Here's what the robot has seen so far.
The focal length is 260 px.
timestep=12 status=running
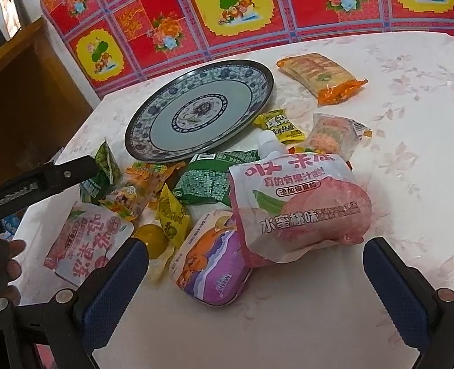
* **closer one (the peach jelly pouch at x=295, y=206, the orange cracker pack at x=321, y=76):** The peach jelly pouch.
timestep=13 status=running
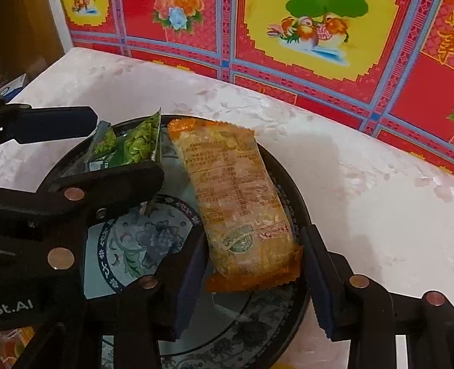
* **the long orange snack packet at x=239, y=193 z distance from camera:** 12.4 cm.
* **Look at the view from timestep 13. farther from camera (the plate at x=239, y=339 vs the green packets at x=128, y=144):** The green packets.
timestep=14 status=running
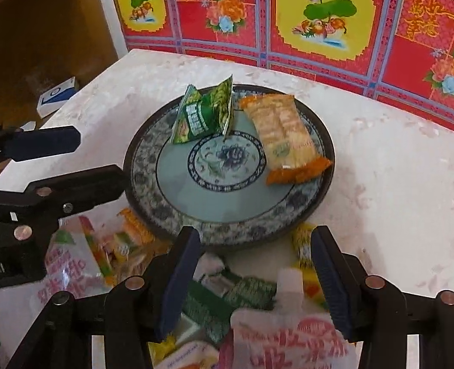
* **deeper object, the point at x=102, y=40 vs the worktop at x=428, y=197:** The point at x=102, y=40.
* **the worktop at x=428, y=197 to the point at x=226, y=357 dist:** 19.8 cm.
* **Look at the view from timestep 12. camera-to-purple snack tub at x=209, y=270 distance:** 14.7 cm.
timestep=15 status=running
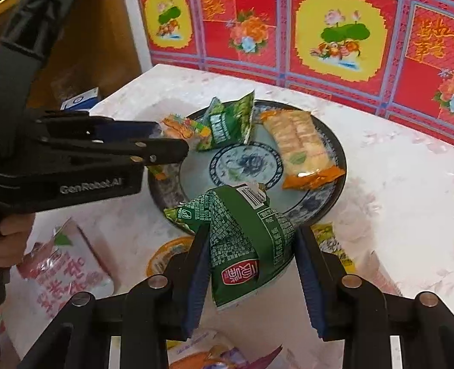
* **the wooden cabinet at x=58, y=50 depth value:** 59.2 cm.
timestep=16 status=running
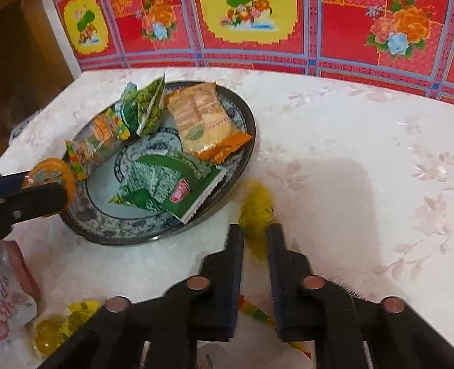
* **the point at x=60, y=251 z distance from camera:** 17.4 cm.
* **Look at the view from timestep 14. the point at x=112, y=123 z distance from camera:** 28.0 cm.
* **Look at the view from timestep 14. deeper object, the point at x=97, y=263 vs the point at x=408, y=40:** The point at x=408, y=40.
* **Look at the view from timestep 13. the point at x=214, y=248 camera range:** 11.2 cm.
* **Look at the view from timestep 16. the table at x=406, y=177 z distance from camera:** 15.4 cm.
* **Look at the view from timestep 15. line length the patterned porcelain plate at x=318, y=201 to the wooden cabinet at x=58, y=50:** 81.2 cm.
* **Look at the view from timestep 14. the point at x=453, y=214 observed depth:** 16.2 cm.
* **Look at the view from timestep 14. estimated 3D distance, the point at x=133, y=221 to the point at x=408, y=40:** 31.0 cm.
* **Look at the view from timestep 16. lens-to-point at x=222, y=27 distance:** 27.0 cm.
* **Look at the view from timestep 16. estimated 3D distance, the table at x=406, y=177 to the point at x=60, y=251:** 26.5 cm.
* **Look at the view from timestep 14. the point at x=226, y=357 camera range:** 11.7 cm.
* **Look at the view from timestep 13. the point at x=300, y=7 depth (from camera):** 15.6 cm.
